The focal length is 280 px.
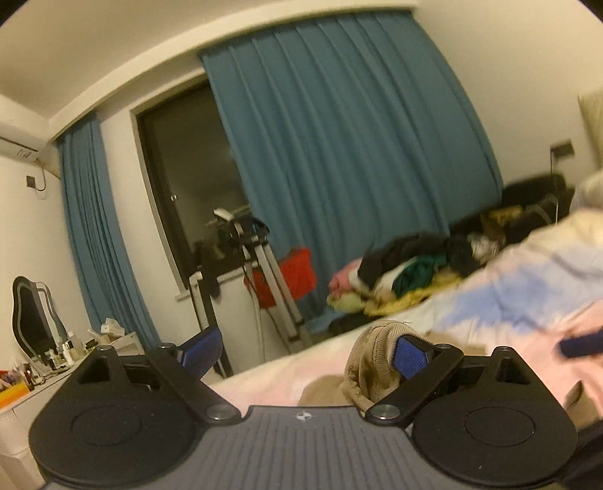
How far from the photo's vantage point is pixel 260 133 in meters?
1.415

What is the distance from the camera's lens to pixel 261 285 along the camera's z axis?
3.829 ft

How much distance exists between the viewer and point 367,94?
137.8 centimetres

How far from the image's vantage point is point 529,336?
0.312 metres

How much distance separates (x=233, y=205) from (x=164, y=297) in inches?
29.43

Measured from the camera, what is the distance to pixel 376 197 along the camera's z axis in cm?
144.2

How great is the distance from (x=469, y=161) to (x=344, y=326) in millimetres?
1260

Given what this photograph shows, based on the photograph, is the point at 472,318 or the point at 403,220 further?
the point at 403,220

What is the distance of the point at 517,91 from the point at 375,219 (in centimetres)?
127.2

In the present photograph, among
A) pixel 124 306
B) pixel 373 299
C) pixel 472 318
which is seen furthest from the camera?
pixel 124 306

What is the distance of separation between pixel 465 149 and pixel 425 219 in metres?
0.553

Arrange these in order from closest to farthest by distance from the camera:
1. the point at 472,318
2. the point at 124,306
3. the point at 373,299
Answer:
the point at 472,318
the point at 373,299
the point at 124,306

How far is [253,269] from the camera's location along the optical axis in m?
1.167

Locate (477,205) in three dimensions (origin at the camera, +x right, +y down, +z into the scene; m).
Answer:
(1.066, -0.338, 1.474)

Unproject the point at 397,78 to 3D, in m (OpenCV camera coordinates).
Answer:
(0.551, -1.084, 1.348)

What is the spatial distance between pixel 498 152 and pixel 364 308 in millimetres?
1423

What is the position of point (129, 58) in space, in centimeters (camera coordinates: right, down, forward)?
(-119.1, -137.5, 123.6)

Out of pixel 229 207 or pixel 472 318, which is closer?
pixel 472 318

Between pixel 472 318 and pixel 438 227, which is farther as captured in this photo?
pixel 438 227

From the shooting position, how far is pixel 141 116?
1.571m

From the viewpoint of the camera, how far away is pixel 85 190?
4.757 ft

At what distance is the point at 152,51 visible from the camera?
4.152 ft

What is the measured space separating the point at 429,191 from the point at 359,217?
1.434ft
